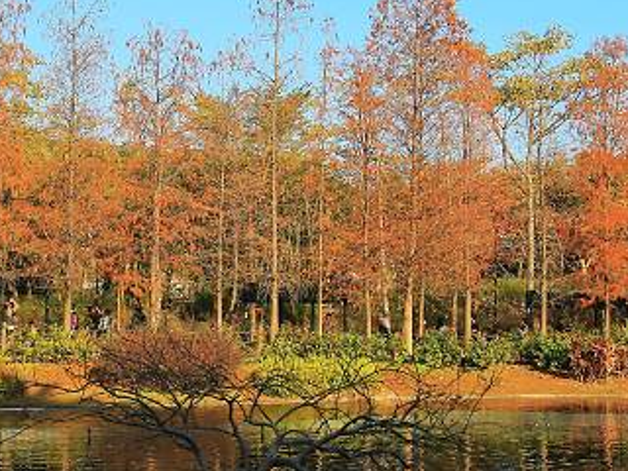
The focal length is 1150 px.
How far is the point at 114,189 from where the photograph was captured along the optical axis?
43697 mm

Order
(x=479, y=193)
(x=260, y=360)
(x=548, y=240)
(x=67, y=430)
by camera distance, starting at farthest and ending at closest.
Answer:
(x=548, y=240) > (x=479, y=193) > (x=260, y=360) > (x=67, y=430)

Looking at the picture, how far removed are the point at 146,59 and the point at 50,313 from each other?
1990 centimetres

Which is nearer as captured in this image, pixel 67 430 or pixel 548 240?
pixel 67 430

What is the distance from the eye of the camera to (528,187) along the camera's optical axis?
167 feet

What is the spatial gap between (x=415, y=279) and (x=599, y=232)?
822cm

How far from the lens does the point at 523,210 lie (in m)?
53.5

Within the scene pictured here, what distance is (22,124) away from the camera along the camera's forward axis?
41.8 m

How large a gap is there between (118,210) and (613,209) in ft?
61.2

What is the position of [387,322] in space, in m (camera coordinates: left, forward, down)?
(-2.88, 45.07, 3.43)

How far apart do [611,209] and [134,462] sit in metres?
27.3

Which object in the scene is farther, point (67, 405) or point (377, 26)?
point (377, 26)

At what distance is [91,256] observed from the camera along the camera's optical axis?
41704mm

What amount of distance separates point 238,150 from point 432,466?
28.3 metres

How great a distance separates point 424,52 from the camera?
40.2 meters

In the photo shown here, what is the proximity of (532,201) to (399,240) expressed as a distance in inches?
463

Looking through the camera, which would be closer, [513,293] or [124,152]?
[124,152]

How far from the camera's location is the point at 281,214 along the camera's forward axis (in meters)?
52.6

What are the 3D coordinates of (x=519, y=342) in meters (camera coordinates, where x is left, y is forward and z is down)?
(-7.45, 41.78, 3.89)

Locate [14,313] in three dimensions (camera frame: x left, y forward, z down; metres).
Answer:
(14.25, 54.73, 3.69)

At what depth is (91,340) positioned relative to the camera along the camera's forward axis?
34.3 meters

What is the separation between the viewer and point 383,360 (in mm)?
36577

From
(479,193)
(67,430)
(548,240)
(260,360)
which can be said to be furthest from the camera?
(548,240)
